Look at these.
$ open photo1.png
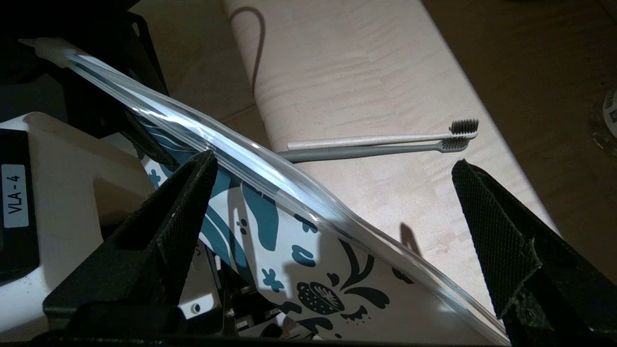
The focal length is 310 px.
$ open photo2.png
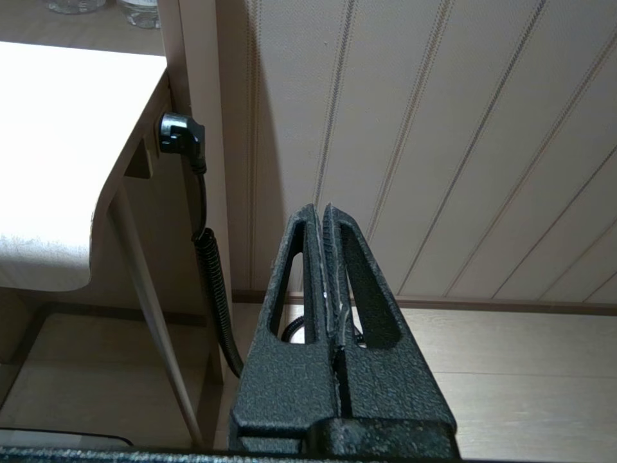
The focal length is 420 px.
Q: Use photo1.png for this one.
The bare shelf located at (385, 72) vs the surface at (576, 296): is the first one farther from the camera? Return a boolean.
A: true
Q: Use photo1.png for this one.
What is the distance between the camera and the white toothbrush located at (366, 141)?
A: 29.6 cm
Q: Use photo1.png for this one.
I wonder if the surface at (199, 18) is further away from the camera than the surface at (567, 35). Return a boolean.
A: true
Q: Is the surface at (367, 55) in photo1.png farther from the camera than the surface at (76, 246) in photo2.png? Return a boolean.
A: true
